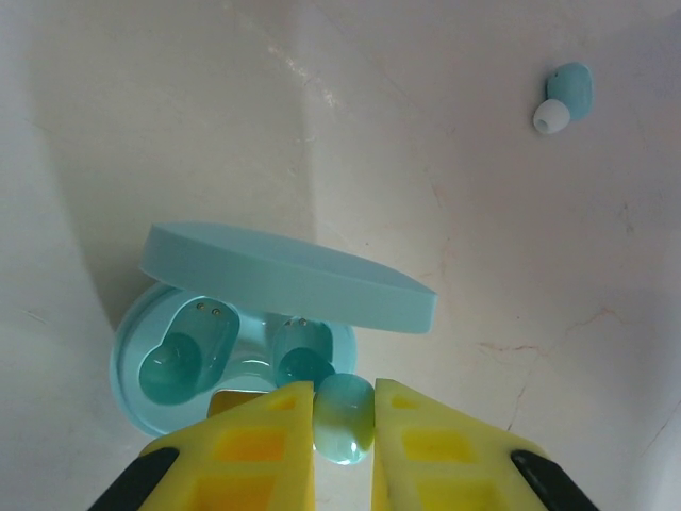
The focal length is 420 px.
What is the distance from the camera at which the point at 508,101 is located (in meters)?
0.15

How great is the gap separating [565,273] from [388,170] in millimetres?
103

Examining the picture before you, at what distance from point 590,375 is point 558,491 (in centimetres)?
17.4

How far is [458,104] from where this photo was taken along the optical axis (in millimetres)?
143

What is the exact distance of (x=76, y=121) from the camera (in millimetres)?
91

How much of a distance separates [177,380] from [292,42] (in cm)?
9.0

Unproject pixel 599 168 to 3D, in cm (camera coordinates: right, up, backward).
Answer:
(11.7, 3.9, -18.6)

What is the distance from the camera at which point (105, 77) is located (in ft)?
0.30

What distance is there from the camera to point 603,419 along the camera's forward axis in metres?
0.21

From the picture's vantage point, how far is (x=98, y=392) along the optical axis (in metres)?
0.10

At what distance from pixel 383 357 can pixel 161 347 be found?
7.4cm

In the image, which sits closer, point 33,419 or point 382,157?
point 33,419

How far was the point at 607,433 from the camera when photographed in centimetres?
21.3

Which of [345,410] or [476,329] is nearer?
[345,410]

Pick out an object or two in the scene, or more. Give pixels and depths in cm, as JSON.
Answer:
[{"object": "pale blue charging case", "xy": [138, 373], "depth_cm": 8.6}, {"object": "pale blue earbud", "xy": [346, 419], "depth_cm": 8.2}]

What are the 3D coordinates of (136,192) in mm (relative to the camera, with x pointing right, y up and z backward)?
(-48, 15, -98)

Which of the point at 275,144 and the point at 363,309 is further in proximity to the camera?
the point at 275,144

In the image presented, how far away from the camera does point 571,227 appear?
180 millimetres
